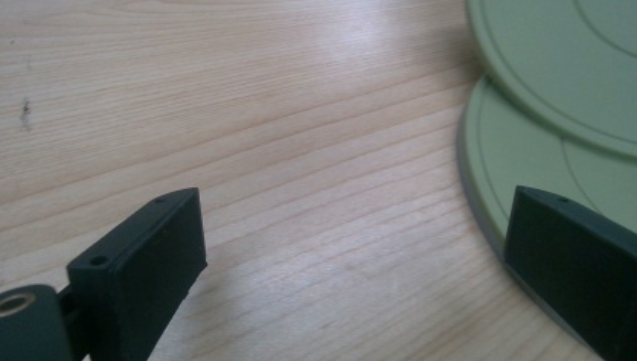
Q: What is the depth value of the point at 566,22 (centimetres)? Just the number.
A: 15.4
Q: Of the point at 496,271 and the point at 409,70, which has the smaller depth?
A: point at 496,271
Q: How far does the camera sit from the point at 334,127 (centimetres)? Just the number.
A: 14.4
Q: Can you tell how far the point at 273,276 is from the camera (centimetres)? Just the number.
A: 11.2
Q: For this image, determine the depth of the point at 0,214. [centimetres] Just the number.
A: 11.5
